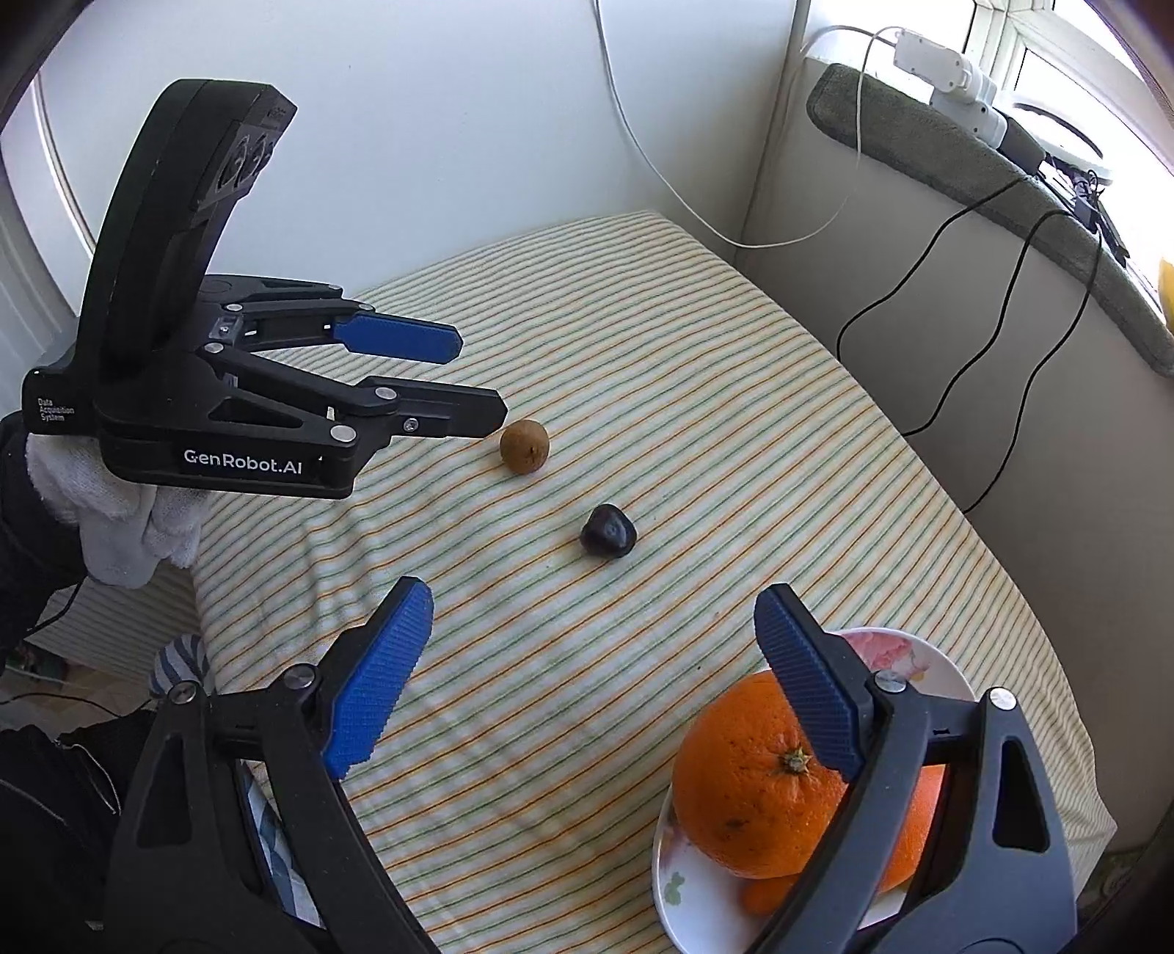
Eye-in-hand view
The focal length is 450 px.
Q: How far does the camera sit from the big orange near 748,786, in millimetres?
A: 92
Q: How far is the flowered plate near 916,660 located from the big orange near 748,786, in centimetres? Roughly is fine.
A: 13
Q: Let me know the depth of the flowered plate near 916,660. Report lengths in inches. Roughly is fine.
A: 6
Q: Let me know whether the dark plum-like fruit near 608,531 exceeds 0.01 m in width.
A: Yes.
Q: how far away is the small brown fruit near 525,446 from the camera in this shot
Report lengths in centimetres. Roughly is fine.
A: 22
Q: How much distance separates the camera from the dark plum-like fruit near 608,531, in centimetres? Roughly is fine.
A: 20
